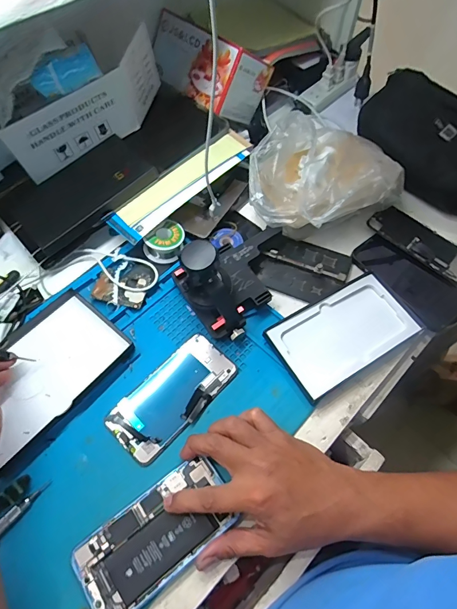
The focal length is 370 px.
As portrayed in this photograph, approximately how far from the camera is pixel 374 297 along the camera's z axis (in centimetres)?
47.3

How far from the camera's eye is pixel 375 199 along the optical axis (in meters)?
0.422

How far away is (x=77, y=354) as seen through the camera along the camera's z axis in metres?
0.430

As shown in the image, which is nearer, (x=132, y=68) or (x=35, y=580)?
(x=35, y=580)

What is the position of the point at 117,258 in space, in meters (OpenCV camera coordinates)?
(-0.148, -0.061, 0.493)

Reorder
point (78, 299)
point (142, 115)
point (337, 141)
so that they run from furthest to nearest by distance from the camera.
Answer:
point (142, 115), point (337, 141), point (78, 299)

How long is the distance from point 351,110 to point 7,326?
67.6cm

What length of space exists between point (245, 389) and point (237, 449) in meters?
0.086

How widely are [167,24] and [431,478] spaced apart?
733 mm

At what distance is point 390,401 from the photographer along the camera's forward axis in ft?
3.825

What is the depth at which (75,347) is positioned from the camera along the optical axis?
434 mm

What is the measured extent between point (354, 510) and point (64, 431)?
0.978ft

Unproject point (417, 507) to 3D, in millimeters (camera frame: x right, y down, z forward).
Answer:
(175, 189, 344)

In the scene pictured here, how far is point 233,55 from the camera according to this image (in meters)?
0.537

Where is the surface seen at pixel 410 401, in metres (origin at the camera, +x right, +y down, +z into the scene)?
(0.555, 0.296, 1.131)

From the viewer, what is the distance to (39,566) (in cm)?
33.6

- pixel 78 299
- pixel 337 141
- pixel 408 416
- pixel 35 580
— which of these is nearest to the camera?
pixel 35 580

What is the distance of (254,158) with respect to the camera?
1.519 feet

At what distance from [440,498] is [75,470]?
0.359m

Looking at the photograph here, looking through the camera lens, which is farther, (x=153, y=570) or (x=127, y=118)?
(x=127, y=118)

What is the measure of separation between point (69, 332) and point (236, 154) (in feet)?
1.070

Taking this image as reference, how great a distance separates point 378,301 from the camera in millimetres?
470

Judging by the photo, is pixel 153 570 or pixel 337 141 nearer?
pixel 153 570
